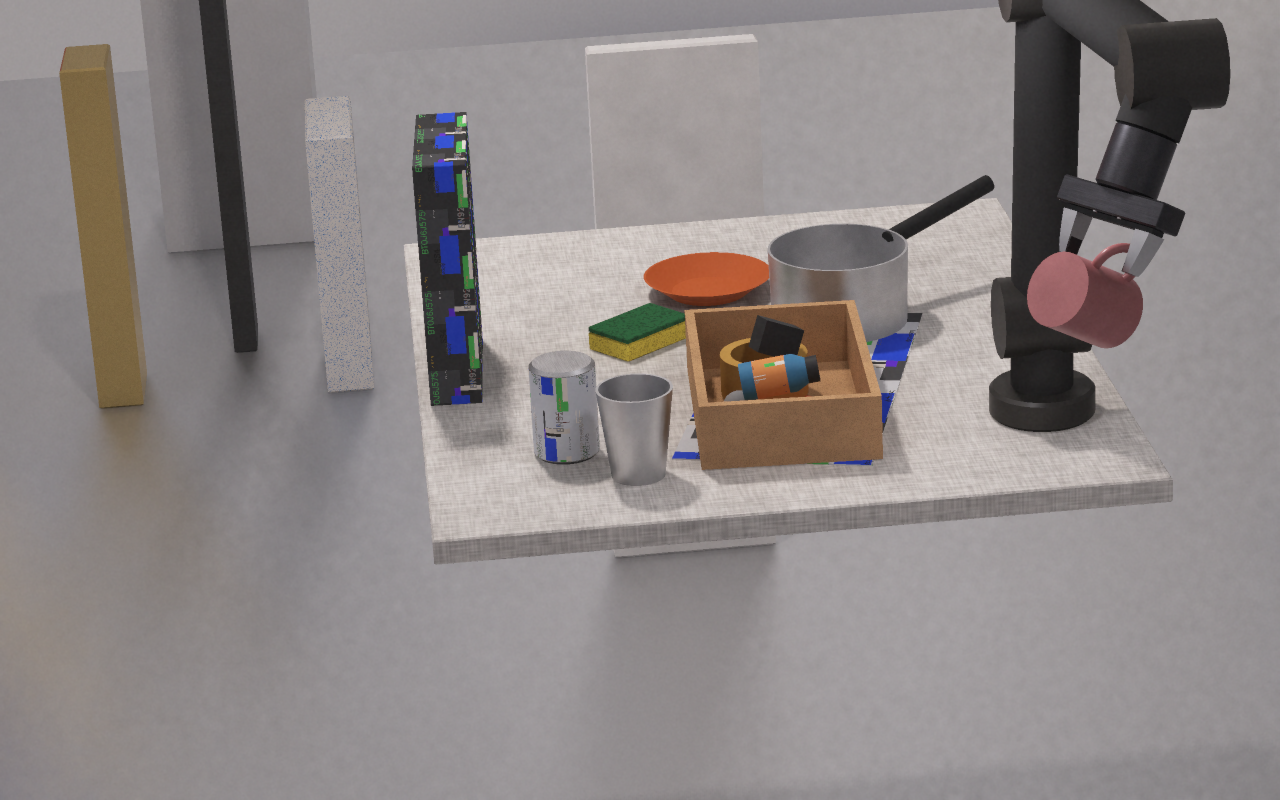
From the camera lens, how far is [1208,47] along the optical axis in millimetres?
3323

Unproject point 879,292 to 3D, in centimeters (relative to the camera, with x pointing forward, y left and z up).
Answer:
(394.7, -28.6, 12.8)

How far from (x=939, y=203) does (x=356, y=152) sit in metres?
3.54

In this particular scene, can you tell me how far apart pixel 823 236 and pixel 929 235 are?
27.3 centimetres

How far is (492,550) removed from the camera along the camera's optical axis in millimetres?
3508

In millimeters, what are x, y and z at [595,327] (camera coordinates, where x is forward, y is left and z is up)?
(3976, 54, 87)

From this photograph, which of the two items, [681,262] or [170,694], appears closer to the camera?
[681,262]

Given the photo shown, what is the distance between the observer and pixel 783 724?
4.83 meters

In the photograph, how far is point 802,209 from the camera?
6953 millimetres

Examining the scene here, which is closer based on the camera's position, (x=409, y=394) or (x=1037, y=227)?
(x=1037, y=227)

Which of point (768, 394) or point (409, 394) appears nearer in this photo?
point (768, 394)

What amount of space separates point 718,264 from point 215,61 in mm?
2157

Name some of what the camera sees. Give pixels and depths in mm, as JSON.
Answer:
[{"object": "mug", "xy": [1086, 298], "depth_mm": 3315}, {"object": "box", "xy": [448, 258], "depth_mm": 3779}]

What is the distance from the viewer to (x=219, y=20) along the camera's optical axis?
6089 mm

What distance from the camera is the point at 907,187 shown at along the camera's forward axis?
705.2cm

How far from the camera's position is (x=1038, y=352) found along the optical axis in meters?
3.67

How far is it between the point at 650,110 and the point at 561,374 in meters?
1.55

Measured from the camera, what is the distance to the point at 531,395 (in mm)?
3660
